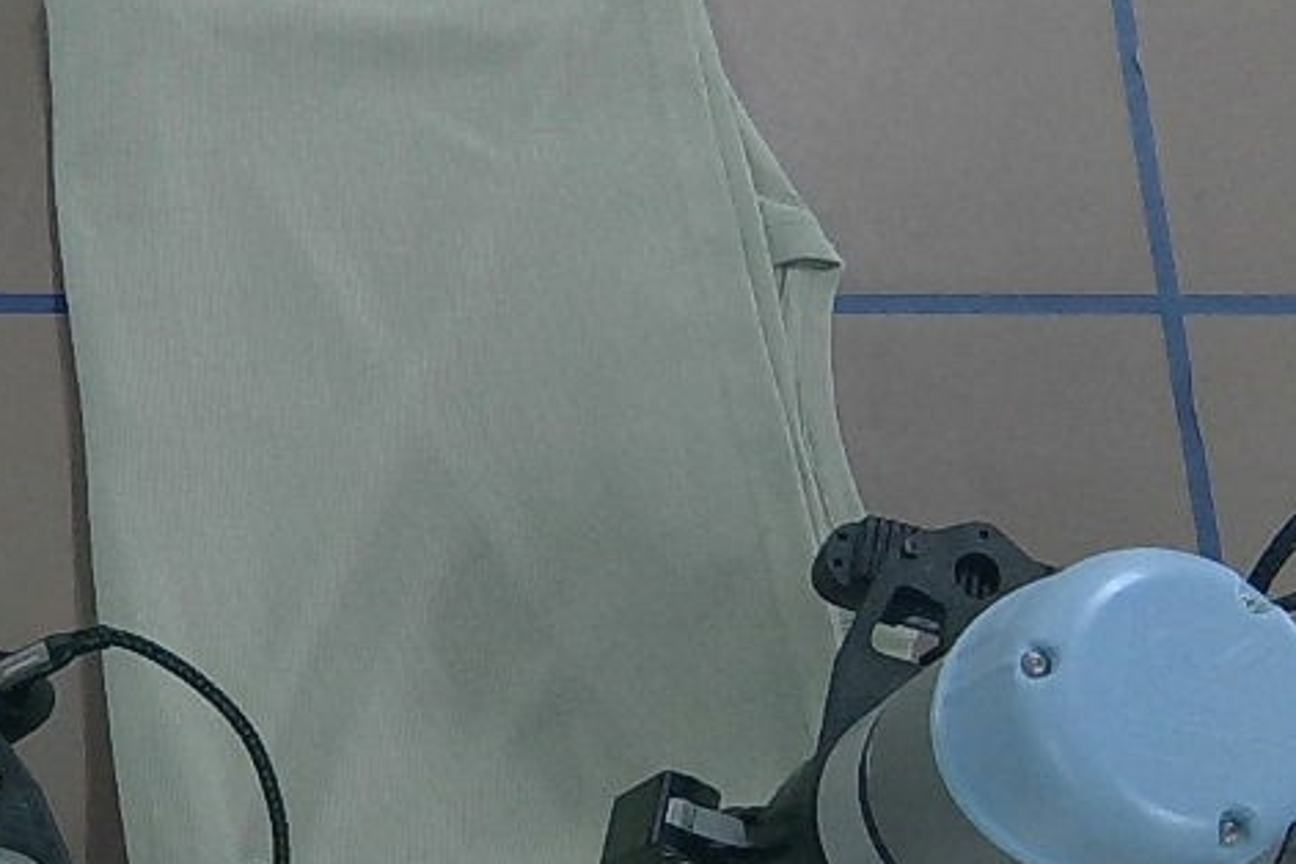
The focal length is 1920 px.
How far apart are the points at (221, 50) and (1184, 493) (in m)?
0.492
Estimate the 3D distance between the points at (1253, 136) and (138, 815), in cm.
62.8
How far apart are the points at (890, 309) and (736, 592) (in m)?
0.166
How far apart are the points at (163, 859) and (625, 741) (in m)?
0.207
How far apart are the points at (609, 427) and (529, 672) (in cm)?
12.2
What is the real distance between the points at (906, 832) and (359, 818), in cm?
32.5
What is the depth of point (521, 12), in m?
0.940
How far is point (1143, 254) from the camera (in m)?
0.909
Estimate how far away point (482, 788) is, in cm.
81.3
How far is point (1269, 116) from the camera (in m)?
0.940
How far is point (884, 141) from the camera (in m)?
0.934
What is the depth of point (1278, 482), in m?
0.868
